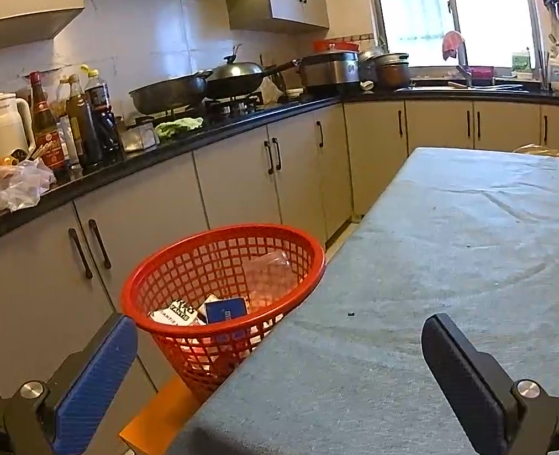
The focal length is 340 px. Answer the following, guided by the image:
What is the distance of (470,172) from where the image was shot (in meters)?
0.513

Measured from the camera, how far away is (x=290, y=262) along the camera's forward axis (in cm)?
38.2

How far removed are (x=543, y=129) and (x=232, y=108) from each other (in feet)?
4.829

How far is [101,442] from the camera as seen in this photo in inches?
27.96

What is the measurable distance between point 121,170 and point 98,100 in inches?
10.95

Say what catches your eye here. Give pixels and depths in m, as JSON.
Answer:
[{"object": "table", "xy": [531, 265], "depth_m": 0.254}]

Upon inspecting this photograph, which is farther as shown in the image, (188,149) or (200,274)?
(188,149)

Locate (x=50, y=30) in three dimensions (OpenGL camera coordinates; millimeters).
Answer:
(-784, 662, -813)

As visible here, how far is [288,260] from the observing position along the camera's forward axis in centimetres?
38.2

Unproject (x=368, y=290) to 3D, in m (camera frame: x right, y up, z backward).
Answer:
(0.073, -0.053, -0.272)

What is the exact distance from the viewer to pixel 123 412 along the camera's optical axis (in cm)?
78.0

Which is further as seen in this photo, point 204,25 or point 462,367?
point 204,25

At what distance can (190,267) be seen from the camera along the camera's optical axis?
41.4cm

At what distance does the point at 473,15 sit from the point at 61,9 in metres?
2.260

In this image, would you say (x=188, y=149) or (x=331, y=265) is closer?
(x=331, y=265)

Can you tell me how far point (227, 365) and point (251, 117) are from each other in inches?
40.83

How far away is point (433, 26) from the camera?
1.863 meters

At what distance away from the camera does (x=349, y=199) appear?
1.971 m
